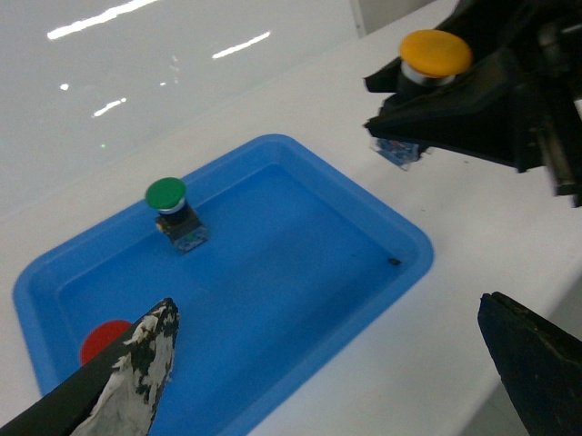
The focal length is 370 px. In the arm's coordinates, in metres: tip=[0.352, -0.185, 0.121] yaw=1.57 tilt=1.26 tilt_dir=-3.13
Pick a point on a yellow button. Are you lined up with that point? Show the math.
Yellow button: at (435, 54)
Spot straight below the gripper: below the image
Gap right in the image ~ 0.063 m
Gap up in the image ~ 0.139 m
Image right, in the arm's axes = (cos(yaw), sin(yaw)) = (cos(1.57), sin(1.57)) = (0.001, 1.000)
Image up, in the arm's axes = (-sin(yaw), cos(yaw)) = (-1.000, 0.001)
Move = gap right * image right + gap up * image up = 0.063 * (0.001, 1.000) + 0.139 * (-1.000, 0.001) = (-0.139, 0.063) m
New position = tip + move = (0.352, -0.185) + (-0.139, 0.063) = (0.213, -0.122) m
Distance to move = sqrt((-0.139)**2 + 0.063**2) = 0.153 m
Lined up (within 0.02 m)? 0.153 >= 0.02, so no
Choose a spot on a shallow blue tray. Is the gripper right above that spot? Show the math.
Shallow blue tray: at (294, 272)
Spot straight below the gripper: below the image
Gap right in the image ~ -0.029 m
Gap up in the image ~ 0.152 m
Image right, in the arm's axes = (cos(yaw), sin(yaw)) = (cos(1.57), sin(1.57)) = (0.001, 1.000)
Image up, in the arm's axes = (-sin(yaw), cos(yaw)) = (-1.000, 0.001)
Move = gap right * image right + gap up * image up = -0.029 * (0.001, 1.000) + 0.152 * (-1.000, 0.001) = (-0.152, -0.029) m
New position = tip + move = (0.352, -0.185) + (-0.152, -0.029) = (0.200, -0.214) m
Distance to move = sqrt((-0.152)**2 + (-0.029)**2) = 0.155 m
Lined up (within 0.02 m)? 0.155 >= 0.02, so no
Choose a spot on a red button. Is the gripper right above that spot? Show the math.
Red button: at (107, 331)
Spot straight below the gripper: below the image
Gap right in the image ~ -0.153 m
Gap up in the image ~ 0.063 m
Image right, in the arm's axes = (cos(yaw), sin(yaw)) = (cos(1.57), sin(1.57)) = (0.001, 1.000)
Image up, in the arm's axes = (-sin(yaw), cos(yaw)) = (-1.000, 0.001)
Move = gap right * image right + gap up * image up = -0.153 * (0.001, 1.000) + 0.063 * (-1.000, 0.001) = (-0.063, -0.153) m
New position = tip + move = (0.352, -0.185) + (-0.063, -0.153) = (0.289, -0.338) m
Distance to move = sqrt((-0.063)**2 + (-0.153)**2) = 0.165 m
Lined up (within 0.02 m)? 0.165 >= 0.02, so no
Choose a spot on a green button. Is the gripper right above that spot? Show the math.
Green button: at (165, 193)
Spot straight below the gripper: below the image
Gap right in the image ~ -0.141 m
Gap up in the image ~ 0.196 m
Image right, in the arm's axes = (cos(yaw), sin(yaw)) = (cos(1.57), sin(1.57)) = (0.001, 1.000)
Image up, in the arm's axes = (-sin(yaw), cos(yaw)) = (-1.000, 0.001)
Move = gap right * image right + gap up * image up = -0.141 * (0.001, 1.000) + 0.196 * (-1.000, 0.001) = (-0.196, -0.141) m
New position = tip + move = (0.352, -0.185) + (-0.196, -0.141) = (0.156, -0.326) m
Distance to move = sqrt((-0.196)**2 + (-0.141)**2) = 0.241 m
Lined up (within 0.02 m)? 0.241 >= 0.02, so no
